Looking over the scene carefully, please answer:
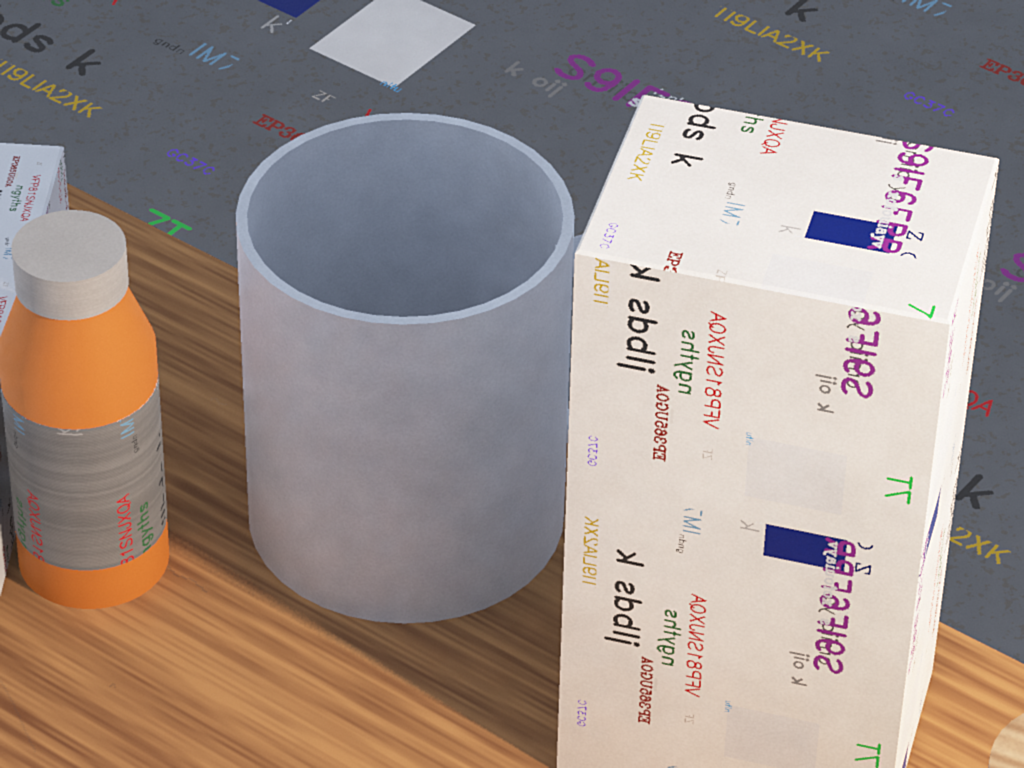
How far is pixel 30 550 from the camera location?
101.4 centimetres

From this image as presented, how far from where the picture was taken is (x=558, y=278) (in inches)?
38.21

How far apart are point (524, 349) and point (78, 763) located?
16.2 cm

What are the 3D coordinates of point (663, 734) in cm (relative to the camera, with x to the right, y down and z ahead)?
(4.0, 9.1, 95.6)

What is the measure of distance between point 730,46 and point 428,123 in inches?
53.87

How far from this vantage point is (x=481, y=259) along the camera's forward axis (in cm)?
103.8

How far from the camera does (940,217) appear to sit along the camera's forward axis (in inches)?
34.28

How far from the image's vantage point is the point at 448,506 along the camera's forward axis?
99.1 cm

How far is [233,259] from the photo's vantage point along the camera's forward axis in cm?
219.2

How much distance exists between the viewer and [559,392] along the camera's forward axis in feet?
3.283

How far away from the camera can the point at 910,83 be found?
233.6 centimetres

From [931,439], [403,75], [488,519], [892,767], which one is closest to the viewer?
[931,439]

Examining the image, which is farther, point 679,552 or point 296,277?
point 296,277

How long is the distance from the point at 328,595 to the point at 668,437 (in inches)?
6.44

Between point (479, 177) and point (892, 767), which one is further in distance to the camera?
point (479, 177)

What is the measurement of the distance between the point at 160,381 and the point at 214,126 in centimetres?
121.1

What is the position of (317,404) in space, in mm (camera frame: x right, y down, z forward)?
(-52, 5, 973)
